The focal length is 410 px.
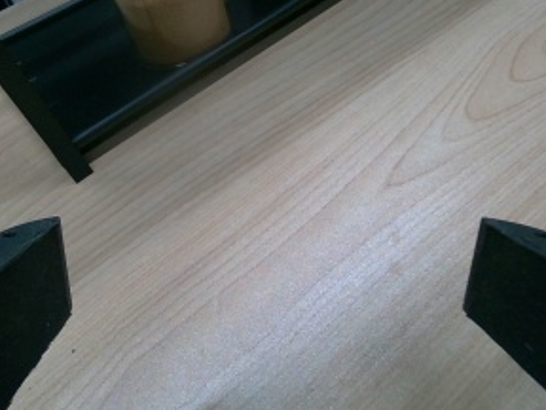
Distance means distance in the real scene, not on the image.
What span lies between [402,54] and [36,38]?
0.787 feet

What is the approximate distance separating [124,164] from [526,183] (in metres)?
0.143

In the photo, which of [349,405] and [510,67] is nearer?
[349,405]

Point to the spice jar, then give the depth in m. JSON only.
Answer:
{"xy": [171, 18], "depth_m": 0.186}

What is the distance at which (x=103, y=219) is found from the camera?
150 millimetres

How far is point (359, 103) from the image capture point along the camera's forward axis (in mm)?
169

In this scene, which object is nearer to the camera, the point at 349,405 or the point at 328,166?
the point at 349,405

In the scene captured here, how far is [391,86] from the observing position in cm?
17.3

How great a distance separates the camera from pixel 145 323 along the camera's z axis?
0.117 m

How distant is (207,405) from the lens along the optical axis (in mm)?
98

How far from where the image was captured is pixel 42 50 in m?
0.253

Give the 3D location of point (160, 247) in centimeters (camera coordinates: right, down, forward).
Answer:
(-3.8, 1.4, 13.6)

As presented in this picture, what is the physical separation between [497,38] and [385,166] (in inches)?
3.43

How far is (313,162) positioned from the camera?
0.151 m

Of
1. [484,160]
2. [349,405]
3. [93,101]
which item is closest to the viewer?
[349,405]

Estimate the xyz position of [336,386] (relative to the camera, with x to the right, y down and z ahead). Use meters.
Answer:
(0.014, 0.042, 0.098)

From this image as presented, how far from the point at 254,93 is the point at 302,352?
0.404 ft

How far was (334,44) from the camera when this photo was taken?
0.205m
